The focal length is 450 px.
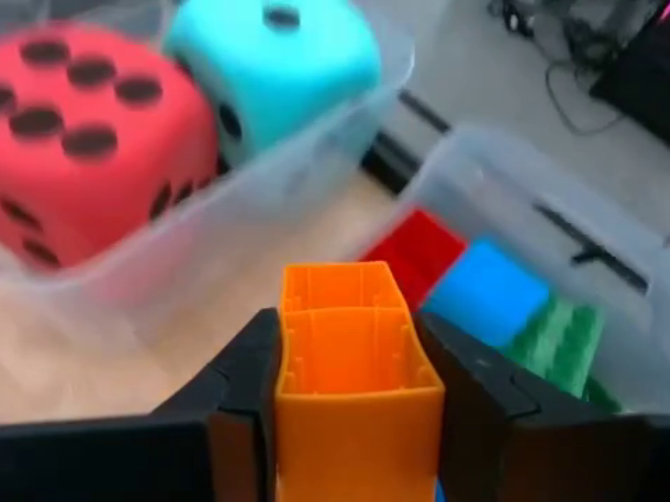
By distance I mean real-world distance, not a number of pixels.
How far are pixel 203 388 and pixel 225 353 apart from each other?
0.01m

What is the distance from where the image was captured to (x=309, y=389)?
0.11 metres

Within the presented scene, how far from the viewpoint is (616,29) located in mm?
1833

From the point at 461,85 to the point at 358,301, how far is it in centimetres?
173.0

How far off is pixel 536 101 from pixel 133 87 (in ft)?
6.08

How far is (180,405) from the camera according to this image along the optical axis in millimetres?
62

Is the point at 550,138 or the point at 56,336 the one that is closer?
the point at 56,336

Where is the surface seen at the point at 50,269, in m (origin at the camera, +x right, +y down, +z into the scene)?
(-0.112, 0.007, 0.171)

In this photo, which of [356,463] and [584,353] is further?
[584,353]

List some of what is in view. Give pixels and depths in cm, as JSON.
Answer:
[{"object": "cyan cube", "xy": [274, 63], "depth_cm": 17.3}, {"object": "red cube", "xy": [66, 147], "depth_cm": 13.4}, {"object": "brick", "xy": [360, 366], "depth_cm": 10.9}]

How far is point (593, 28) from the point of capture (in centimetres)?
185.7

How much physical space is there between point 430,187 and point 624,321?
9.6cm

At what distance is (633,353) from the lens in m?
0.20

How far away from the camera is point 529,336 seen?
0.578ft

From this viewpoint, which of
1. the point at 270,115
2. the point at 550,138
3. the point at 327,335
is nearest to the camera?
the point at 327,335

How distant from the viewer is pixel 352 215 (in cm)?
25.0

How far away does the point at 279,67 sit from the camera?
0.17 meters

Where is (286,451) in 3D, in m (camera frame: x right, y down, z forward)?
(-0.009, 0.035, 0.079)
